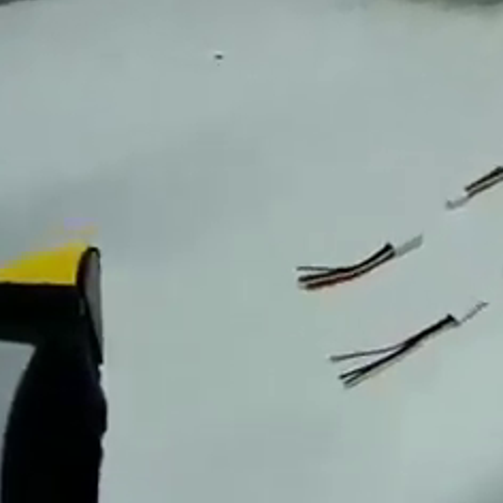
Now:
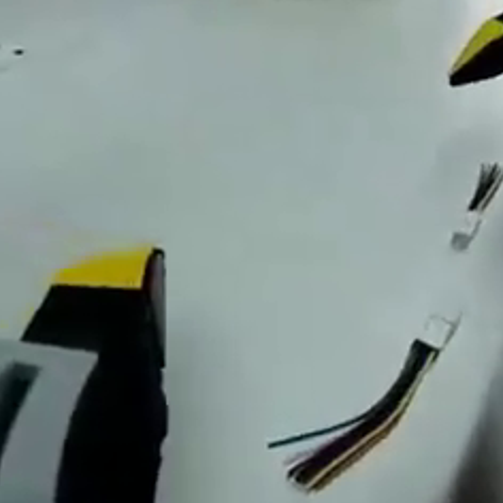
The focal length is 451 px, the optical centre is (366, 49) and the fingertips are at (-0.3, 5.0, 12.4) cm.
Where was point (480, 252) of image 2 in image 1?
[466, 219]
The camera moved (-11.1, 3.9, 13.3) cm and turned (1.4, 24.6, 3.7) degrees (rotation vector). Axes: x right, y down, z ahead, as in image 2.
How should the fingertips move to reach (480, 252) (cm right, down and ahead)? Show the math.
Match in image 1: (466, 219)
Lens distortion: large, but it mostly cancels out here
With the camera's turn undone = (466, 219) rotated by (-1.4, -24.6, -3.7) degrees = (281, 230)
Parallax in x = 281 - 480 = -199 px
Pixels from centre = 281 - 366 = -85 px
Depth = (focal length · move right - pixels from centre · move ahead) / parallax = (451 · (-11.1) - (-85) · 13.3) / (-199) = (-5006.1 - (-1130.5)) / (-199) = -3875.6 / (-199) = 19.5 cm
Right of the camera ≈ 5.5 cm
Down from the camera ≈ 9.7 cm
From the fingertips = (right, down, depth) - fingertips = (5.5, 9.7, 19.5) - (-0.3, 5.0, 12.4) = (5.8, 4.7, 7.1) cm
Between the fingers? no
